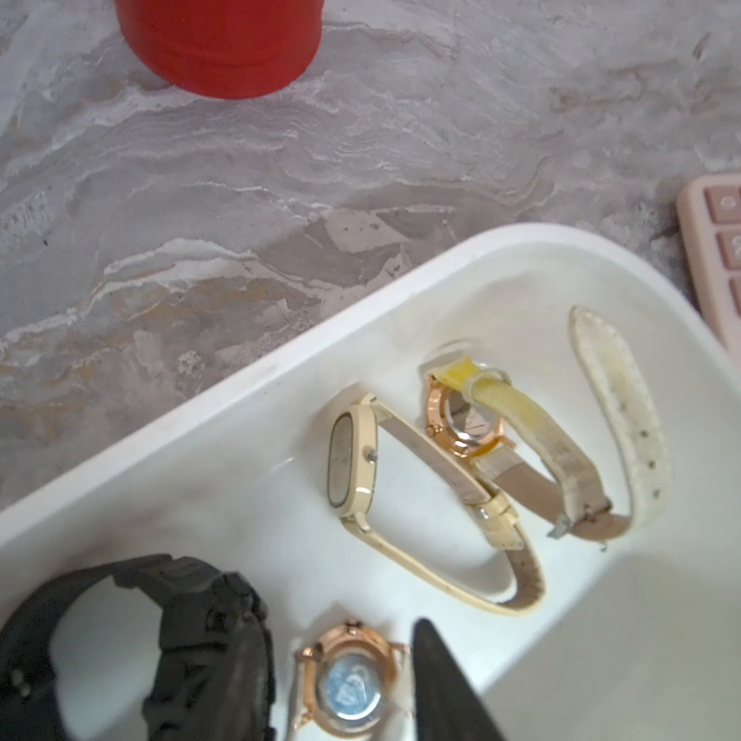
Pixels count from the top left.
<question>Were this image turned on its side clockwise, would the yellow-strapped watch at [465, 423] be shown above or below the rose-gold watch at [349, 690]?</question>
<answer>below</answer>
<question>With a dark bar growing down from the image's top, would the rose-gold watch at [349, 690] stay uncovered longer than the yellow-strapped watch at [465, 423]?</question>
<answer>yes</answer>
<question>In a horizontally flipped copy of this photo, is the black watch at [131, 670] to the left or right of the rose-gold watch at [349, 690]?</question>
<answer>right</answer>
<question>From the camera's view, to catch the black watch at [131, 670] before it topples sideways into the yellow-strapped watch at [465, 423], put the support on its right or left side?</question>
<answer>right</answer>
